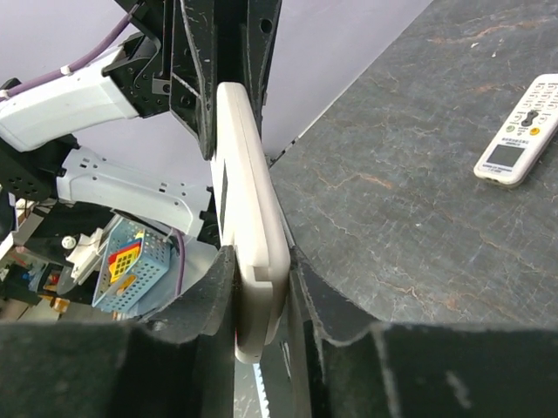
What's the along-axis gap between the gripper tips and the slim cream-white plastic remote control?
8.1in
Estimate the left/right move needed to align the gripper with the slim cream-white plastic remote control.
Right 9.9in
